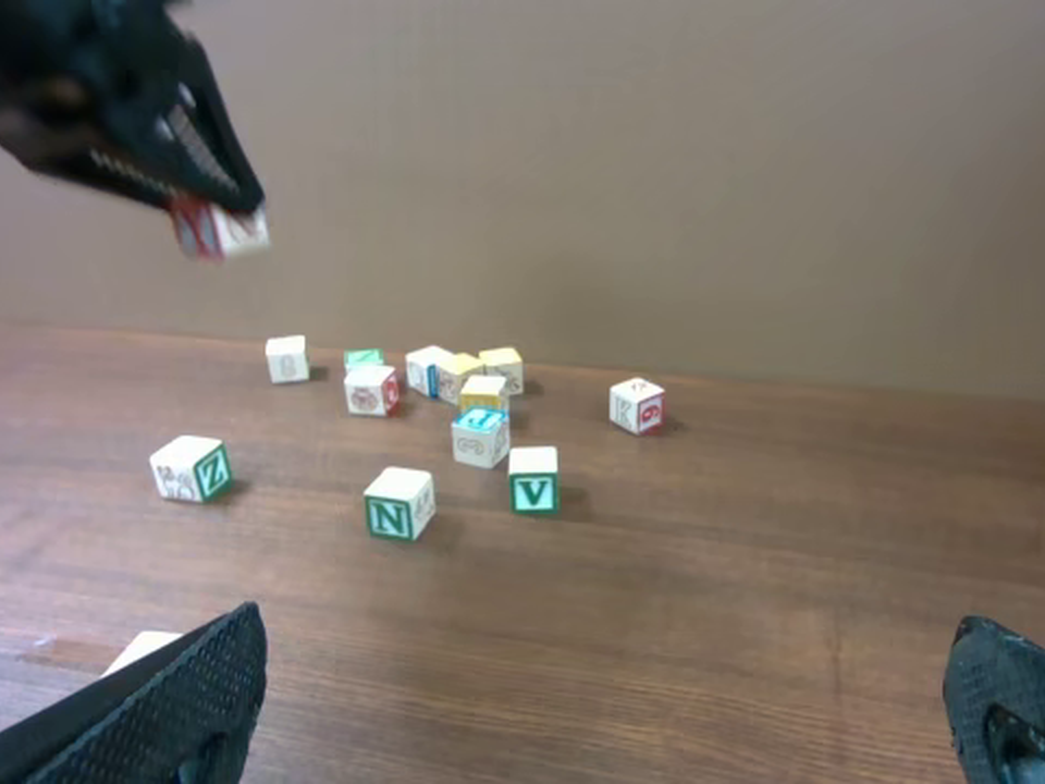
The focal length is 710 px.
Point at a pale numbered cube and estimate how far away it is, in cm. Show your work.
Position in the image: (534, 478)
Endpoints: (534, 447), (534, 512)
Size in pixels = 512 - 447 = 65 px
Real size: about 4.1 cm
Distance = focal length * real size / size in pixels = 710 * 4.1 / 65 = 44.8 cm
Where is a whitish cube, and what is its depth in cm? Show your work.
Position in the image: (480, 425)
Endpoints: (480, 408), (480, 467)
Size in pixels = 467 - 408 = 59 px
Real size: about 4.0 cm
Distance = focal length * real size / size in pixels = 710 * 4.0 / 59 = 48.1 cm
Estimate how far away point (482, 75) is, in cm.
55.8
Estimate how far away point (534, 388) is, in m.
0.605
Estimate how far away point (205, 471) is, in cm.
44.2
